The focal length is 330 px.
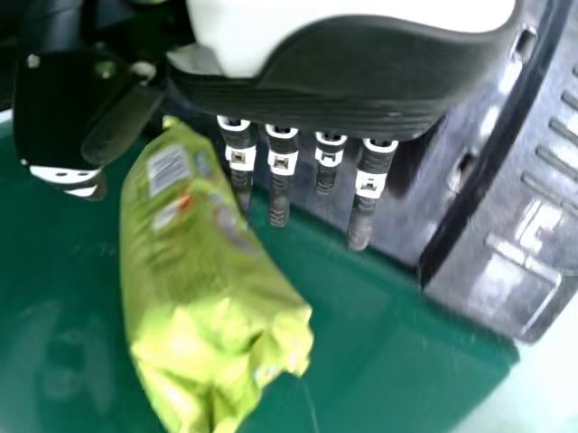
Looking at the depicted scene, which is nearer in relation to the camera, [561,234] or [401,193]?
[561,234]

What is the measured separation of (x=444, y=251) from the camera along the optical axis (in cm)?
20.4

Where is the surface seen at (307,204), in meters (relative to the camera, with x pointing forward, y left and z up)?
(0.251, -0.004, -0.007)

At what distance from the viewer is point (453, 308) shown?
0.708 ft

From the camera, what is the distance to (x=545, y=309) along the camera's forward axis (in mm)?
180

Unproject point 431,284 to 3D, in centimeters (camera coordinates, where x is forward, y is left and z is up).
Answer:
(20.3, -8.5, -5.9)

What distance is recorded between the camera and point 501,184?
17.3cm

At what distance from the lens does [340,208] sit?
24.4 centimetres

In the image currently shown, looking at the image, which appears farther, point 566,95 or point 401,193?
point 401,193

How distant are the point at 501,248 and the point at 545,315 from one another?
6.7 cm

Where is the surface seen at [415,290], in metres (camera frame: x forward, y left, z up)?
(0.223, -0.082, -0.068)

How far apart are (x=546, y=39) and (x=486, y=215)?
118 mm

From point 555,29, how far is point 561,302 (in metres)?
0.179

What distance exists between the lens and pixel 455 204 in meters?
0.212

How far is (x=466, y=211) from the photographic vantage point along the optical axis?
0.195 metres

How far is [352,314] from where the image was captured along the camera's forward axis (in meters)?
0.188

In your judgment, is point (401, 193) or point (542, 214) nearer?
point (542, 214)

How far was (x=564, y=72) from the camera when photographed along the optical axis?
144 millimetres

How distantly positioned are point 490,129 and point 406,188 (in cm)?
7.1

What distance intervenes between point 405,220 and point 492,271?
0.072m

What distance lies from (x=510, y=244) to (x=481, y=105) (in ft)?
0.302
